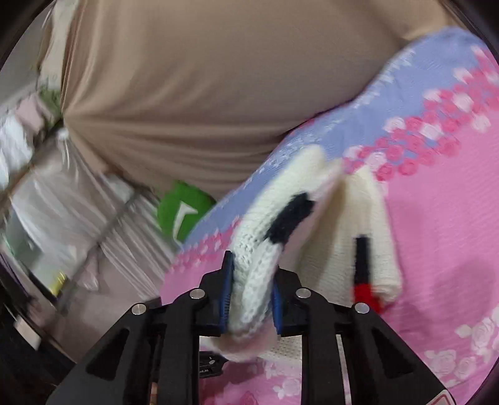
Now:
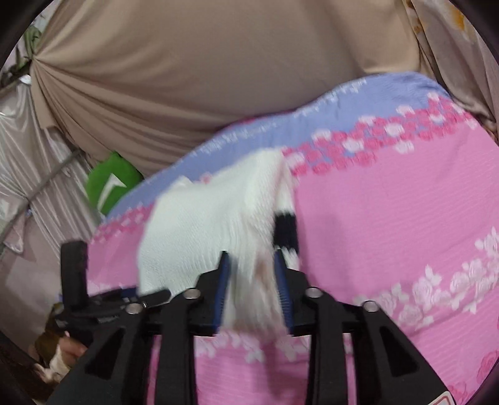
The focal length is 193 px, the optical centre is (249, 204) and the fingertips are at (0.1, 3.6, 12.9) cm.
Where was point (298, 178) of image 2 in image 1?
[386, 182]
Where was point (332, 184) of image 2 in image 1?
[426, 186]
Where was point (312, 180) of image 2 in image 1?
[401, 184]
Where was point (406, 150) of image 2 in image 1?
[484, 126]
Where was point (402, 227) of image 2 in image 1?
out of view
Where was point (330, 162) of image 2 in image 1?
[415, 158]
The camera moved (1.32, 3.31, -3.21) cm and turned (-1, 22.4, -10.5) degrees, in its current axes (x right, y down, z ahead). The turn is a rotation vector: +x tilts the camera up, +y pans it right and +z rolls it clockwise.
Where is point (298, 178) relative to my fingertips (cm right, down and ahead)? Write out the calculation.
Match in image 1: (386, 182)
Lens distortion: too large to triangulate
Depth ~ 29.2 cm
Right of the camera ~ 7.6 cm
Down from the camera ~ -4.1 cm
From the fingertips = (right, down, depth) - fingertips = (7.6, -4.1, 29.2) - (0.1, 3.6, 12.9) = (7.5, -7.7, 16.3) cm
Is that point where the fingertips would close? no
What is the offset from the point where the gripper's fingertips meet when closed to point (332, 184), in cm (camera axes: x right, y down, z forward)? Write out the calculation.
Match in image 1: (426, 186)
Lens distortion: too large to triangulate
Depth ~ 24.9 cm
Right of the camera ~ 11.5 cm
Down from the camera ~ -2.7 cm
From the fingertips = (right, down, depth) - fingertips = (11.5, -2.7, 24.9) - (0.1, 3.6, 12.9) = (11.4, -6.3, 12.0) cm
Is that point where the fingertips would close? no
